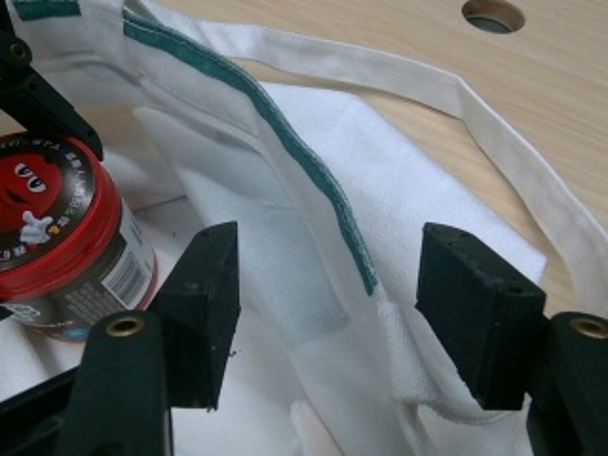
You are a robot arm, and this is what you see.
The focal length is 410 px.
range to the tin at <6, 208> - 0.137 m.
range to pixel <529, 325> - 0.072 m.
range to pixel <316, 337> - 0.151 m.
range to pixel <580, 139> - 0.270 m.
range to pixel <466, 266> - 0.081 m.
